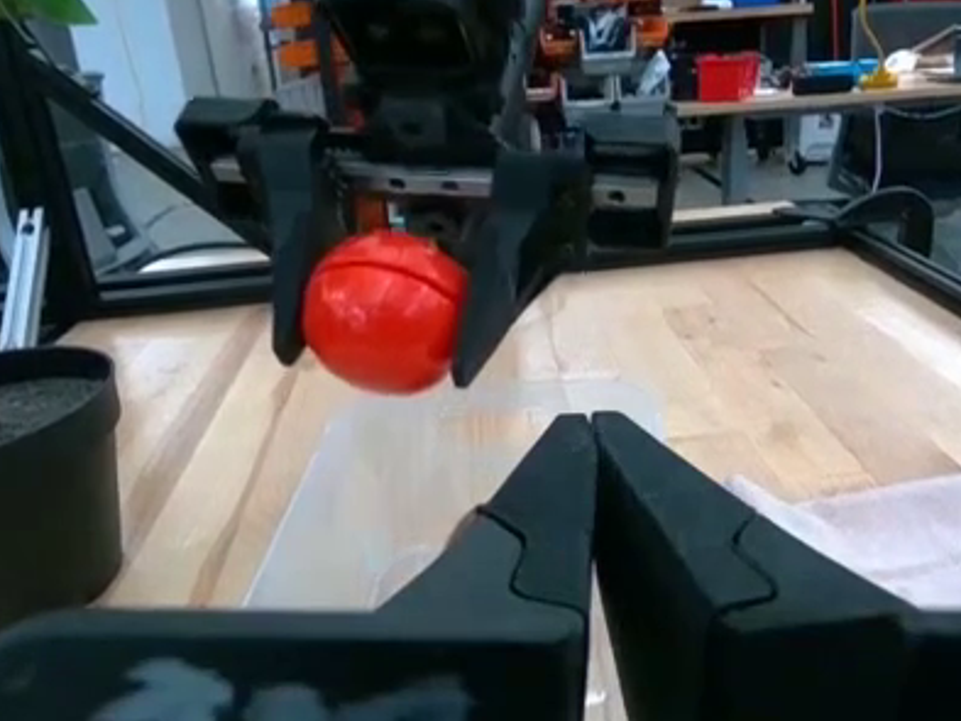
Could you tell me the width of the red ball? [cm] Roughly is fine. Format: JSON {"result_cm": 5}
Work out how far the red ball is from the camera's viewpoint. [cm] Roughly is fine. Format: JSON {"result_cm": 24}
